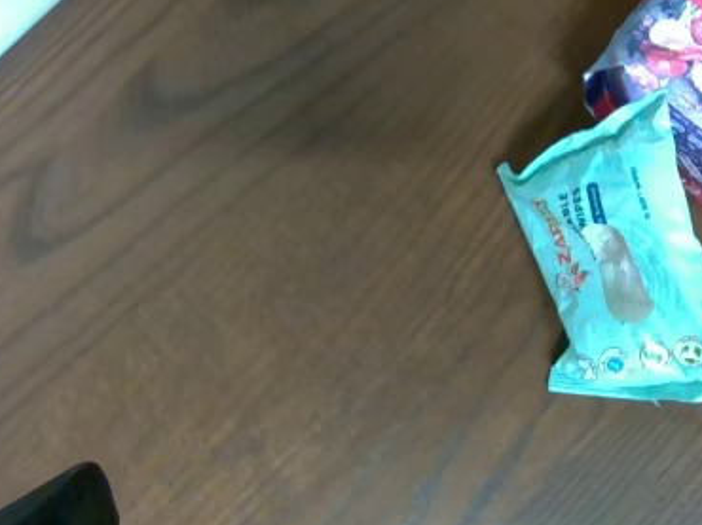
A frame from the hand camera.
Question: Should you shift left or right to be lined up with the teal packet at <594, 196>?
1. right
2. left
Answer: 1. right

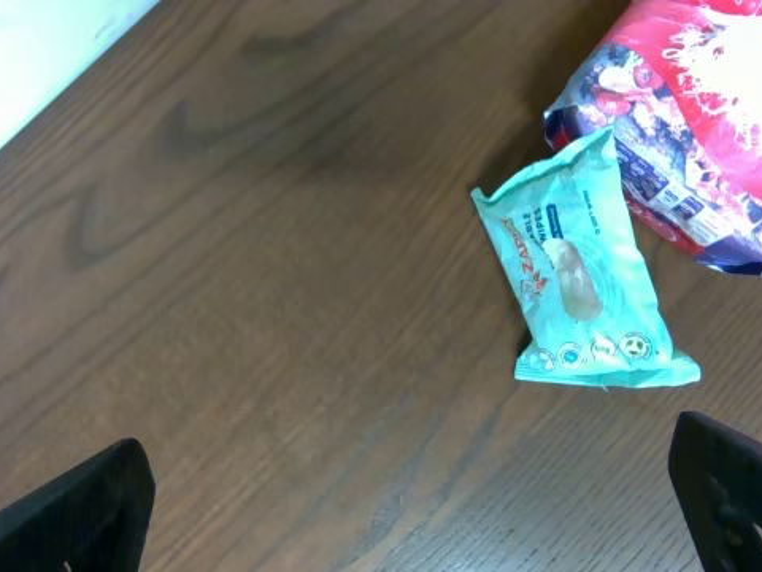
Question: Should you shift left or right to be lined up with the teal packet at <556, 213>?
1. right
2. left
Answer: 1. right

